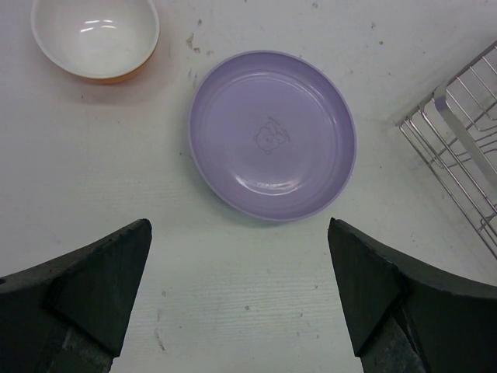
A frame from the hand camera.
Input: Which vertical edge of the frame is the closest one to the dish rack at pixel 460,134, left or right?
Output: right
Input: After mirroring the image top-to-bottom, is the dish rack at pixel 460,134 on the left or right side?
Output: right
